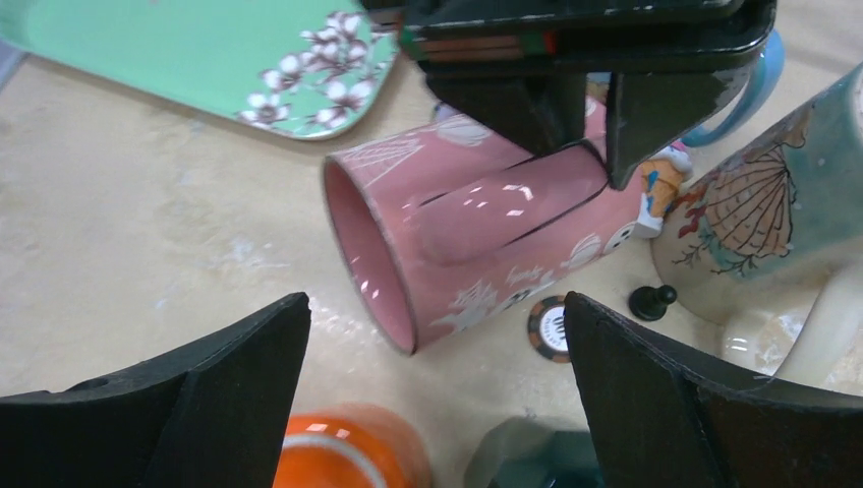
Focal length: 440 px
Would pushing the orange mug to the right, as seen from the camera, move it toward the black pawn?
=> yes
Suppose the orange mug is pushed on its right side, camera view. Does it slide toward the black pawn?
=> no
